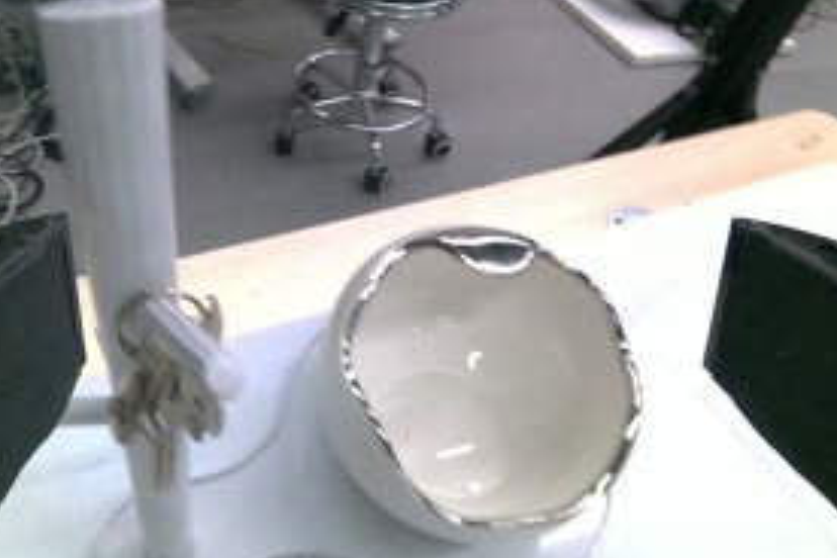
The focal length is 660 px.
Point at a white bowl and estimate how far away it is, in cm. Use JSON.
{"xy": [480, 380], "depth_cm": 34.0}
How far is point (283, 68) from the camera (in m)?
1.784
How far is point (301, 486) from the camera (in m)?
0.302
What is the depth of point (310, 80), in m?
1.673
